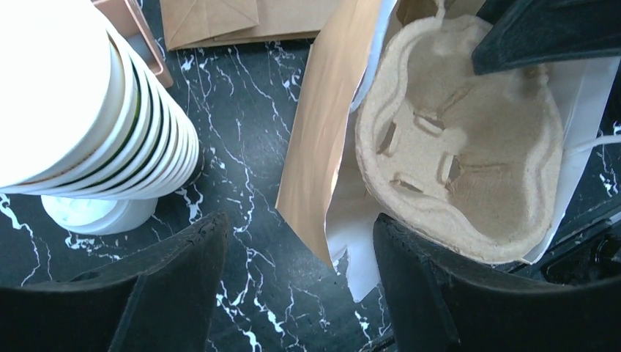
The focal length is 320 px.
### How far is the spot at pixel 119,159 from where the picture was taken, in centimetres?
The camera is separated from the spot at pixel 119,159 by 14.5 centimetres.

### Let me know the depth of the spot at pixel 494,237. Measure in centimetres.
The spot at pixel 494,237 is at a depth of 15.0 centimetres.

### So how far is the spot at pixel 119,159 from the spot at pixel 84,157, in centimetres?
The Euclidean distance from the spot at pixel 119,159 to the spot at pixel 84,157 measures 2.2 centimetres.

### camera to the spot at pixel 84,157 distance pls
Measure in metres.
The spot at pixel 84,157 is at a depth of 0.123 metres.

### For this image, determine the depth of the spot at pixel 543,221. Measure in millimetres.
The distance from the camera to the spot at pixel 543,221 is 155 millimetres.

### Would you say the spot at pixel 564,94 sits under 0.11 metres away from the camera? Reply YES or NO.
NO

